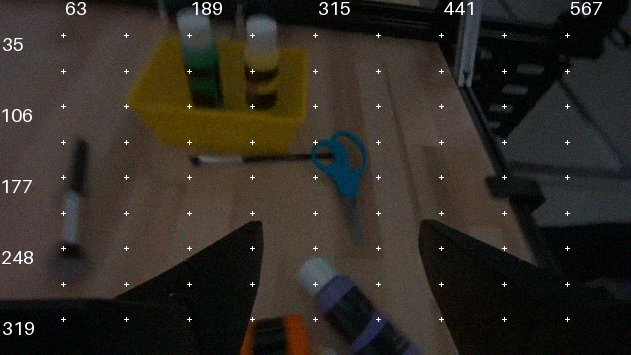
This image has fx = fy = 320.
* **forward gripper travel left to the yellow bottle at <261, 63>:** 8.6 in.
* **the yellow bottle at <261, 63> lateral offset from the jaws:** Left: 2.5 in.
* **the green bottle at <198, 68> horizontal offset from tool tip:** Left: 4.8 in.
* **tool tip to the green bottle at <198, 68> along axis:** 8.6 in.
